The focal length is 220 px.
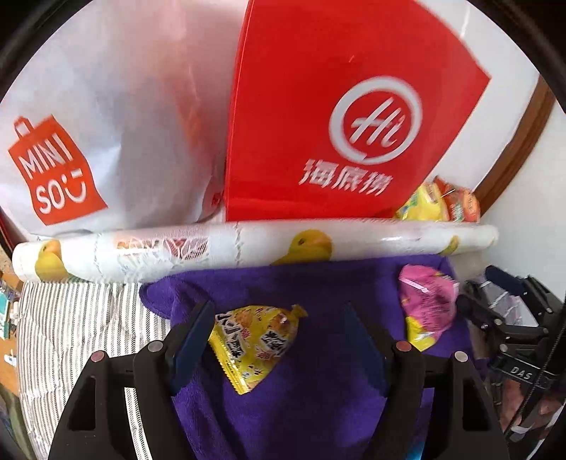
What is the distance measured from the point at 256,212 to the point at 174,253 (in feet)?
0.311

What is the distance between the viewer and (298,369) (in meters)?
0.169

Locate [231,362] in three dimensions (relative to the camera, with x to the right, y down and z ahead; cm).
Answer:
(-3.7, 9.1, 14.9)

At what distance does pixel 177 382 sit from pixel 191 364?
0.045ft

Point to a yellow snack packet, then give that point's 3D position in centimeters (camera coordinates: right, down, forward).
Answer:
(253, 339), at (-1.8, 6.5, 14.2)

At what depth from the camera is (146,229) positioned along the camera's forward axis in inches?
5.90

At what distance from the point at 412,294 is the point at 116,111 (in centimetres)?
29.0

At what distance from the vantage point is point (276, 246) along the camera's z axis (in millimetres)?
171

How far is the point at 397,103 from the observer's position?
0.122 meters

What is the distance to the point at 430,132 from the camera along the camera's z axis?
145mm

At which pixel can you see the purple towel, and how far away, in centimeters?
(312, 399), 15.5 centimeters

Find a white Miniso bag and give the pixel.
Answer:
[87,133]

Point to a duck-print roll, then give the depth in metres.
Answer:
[247, 245], 0.164 metres

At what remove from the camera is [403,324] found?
0.212 metres

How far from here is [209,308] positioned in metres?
0.104

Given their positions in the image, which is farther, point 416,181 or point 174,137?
point 416,181

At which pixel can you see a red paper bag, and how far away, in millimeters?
[346,116], 134 millimeters

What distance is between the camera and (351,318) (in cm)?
9.7

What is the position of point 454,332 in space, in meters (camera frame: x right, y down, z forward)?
(0.236, 0.117, 0.204)

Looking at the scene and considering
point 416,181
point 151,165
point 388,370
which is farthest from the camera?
point 416,181

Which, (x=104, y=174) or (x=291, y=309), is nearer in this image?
(x=104, y=174)

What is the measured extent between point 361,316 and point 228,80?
9.54 inches
